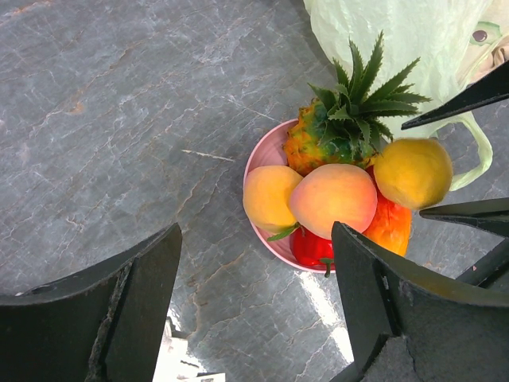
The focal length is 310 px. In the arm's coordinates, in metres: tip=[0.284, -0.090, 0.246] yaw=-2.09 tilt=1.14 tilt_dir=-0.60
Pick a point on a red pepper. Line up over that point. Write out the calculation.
Red pepper: pixel (312, 250)
Spot straight below the gripper: (224, 257)
Offset right in the image ≈ 0.091 m
Offset up in the image ≈ 0.005 m
Image right, in the arm's axes = (cos(yaw), sin(yaw)) = (cos(-2.09), sin(-2.09)) = (-0.496, -0.868)
Image up, in the arm's axes = (-sin(yaw), cos(yaw)) = (0.868, -0.496)
Move = offset right × image right + offset up × image up = 0.091 × (-0.496, -0.868) + 0.005 × (0.868, -0.496) = (-0.041, -0.081) m
New position = tip + move = (0.284, -0.090) + (-0.041, -0.081) = (0.243, -0.171) m
Distance to move = √((-0.041)² + (-0.081)²) = 0.091 m
Lined up before moving (within 0.02 m)? 0.091 ≥ 0.02, so no
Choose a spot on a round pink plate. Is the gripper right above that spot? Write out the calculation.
Round pink plate: pixel (267, 153)
Spot straight below the gripper: (224, 257)
Offset right in the image ≈ 0.049 m
Offset up in the image ≈ 0.128 m
Image right, in the arm's axes = (cos(yaw), sin(yaw)) = (cos(-2.09), sin(-2.09)) = (-0.496, -0.868)
Image up, in the arm's axes = (-sin(yaw), cos(yaw)) = (0.868, -0.496)
Move = offset right × image right + offset up × image up = 0.049 × (-0.496, -0.868) + 0.128 × (0.868, -0.496) = (0.087, -0.106) m
New position = tip + move = (0.284, -0.090) + (0.087, -0.106) = (0.371, -0.196) m
Distance to move = √(0.087² + (-0.106)²) = 0.137 m
Lined up (within 0.02 m)? 0.137 ≥ 0.02, so no
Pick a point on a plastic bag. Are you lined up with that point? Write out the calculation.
Plastic bag: pixel (437, 31)
Spot straight below the gripper: (224, 257)
Offset right in the image ≈ 0.259 m
Offset up in the image ≈ 0.280 m
Image right, in the arm's axes = (cos(yaw), sin(yaw)) = (cos(-2.09), sin(-2.09)) = (-0.496, -0.868)
Image up, in the arm's axes = (-sin(yaw), cos(yaw)) = (0.868, -0.496)
Move = offset right × image right + offset up × image up = 0.259 × (-0.496, -0.868) + 0.280 × (0.868, -0.496) = (0.115, -0.364) m
New position = tip + move = (0.284, -0.090) + (0.115, -0.364) = (0.399, -0.454) m
Distance to move = √(0.115² + (-0.364)²) = 0.382 m
Lined up (within 0.02 m)? 0.382 ≥ 0.02, so no
